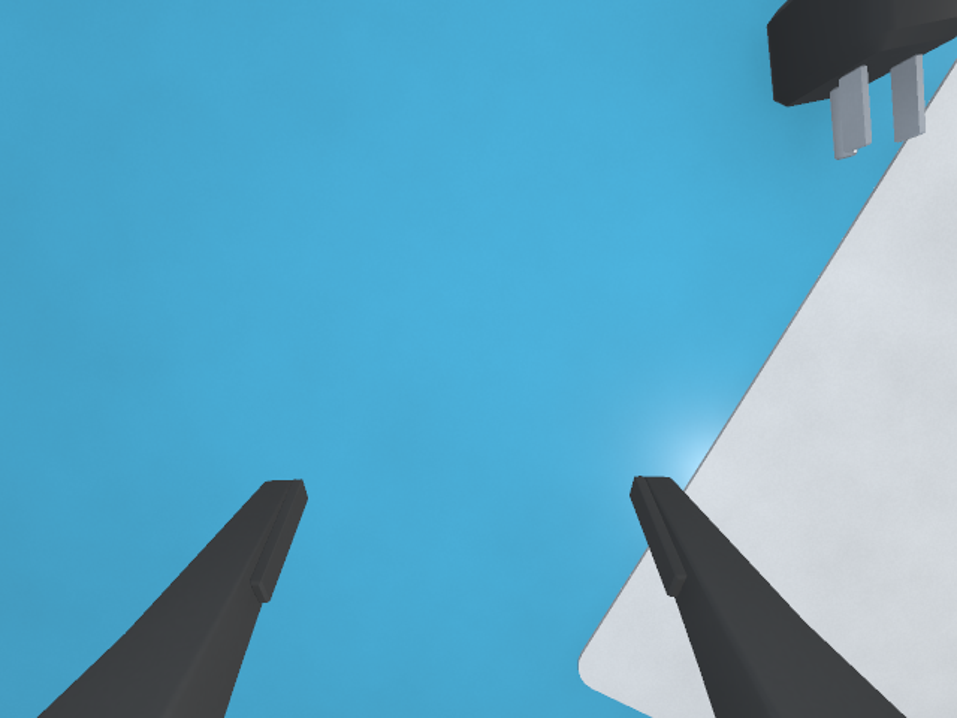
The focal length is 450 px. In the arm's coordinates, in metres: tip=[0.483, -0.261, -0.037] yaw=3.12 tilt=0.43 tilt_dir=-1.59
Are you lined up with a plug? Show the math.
Plug: pixel (851, 47)
Spot straight below the gripper: (470, 430)
Gap right in the picture ~ 0.085 m
Gap up in the picture ~ 0.095 m
Picture right, in the arm's axes = (cos(yaw), sin(yaw)) = (cos(3.12), sin(3.12)) = (-1.000, 0.022)
Picture up, in the arm's axes = (-sin(yaw), cos(yaw)) = (-0.022, -1.000)
Move = gap right * picture right + gap up * picture up = 0.085 * (-1.000, 0.022) + 0.095 * (-0.022, -1.000) = (-0.087, -0.093) m
New position = tip + move = (0.483, -0.261) + (-0.087, -0.093) = (0.396, -0.354) m
Length of the move = sqrt((-0.087)**2 + (-0.093)**2) = 0.127 m
Lined up (within 0.02 m)? 0.127 >= 0.02, so no
